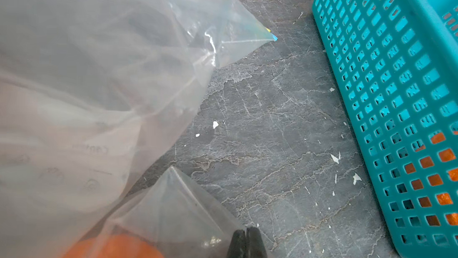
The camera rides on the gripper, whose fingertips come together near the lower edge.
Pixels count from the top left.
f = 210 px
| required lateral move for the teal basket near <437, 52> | right |
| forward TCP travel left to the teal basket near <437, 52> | 61 millimeters |
